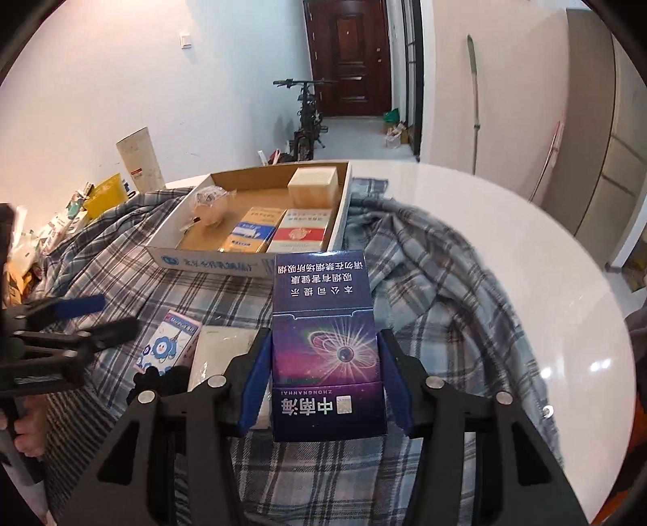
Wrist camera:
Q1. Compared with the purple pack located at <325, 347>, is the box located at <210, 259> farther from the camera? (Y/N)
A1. Y

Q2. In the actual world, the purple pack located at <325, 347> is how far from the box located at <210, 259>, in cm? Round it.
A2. About 18 centimetres

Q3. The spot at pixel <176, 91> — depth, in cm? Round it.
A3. About 82 centimetres

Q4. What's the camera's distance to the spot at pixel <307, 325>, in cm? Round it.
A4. About 11 centimetres

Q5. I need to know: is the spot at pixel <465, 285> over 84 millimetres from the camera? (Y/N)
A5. Y

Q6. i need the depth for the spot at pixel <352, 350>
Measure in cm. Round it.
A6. About 11 centimetres

